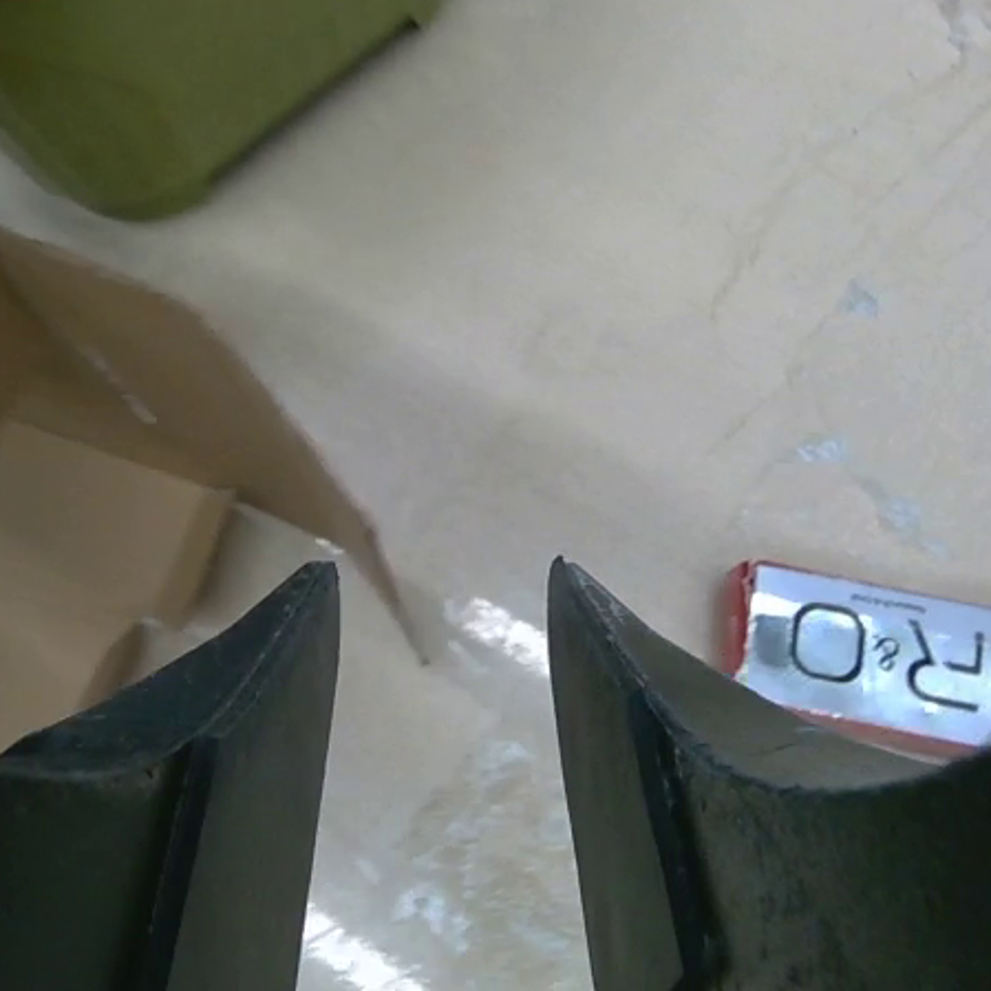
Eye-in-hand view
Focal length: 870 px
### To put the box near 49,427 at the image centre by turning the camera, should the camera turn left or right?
left

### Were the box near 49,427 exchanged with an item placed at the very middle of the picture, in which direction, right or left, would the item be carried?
left

